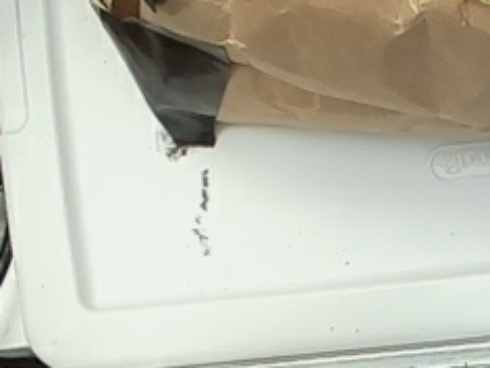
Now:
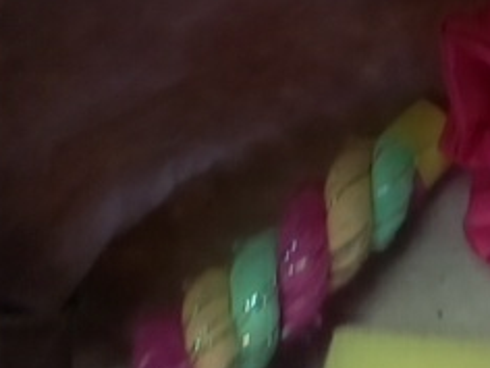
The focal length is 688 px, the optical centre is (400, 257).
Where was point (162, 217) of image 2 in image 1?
out of view
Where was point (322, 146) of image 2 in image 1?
out of view
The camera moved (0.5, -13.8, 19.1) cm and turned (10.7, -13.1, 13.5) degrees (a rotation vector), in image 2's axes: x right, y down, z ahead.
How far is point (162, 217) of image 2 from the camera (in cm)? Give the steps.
Match in image 1: out of view, so can't triangulate
Estimated depth ~ 12.9 cm
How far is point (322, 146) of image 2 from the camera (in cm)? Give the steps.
Match in image 1: out of view, so can't triangulate
Estimated depth ~ 12.6 cm
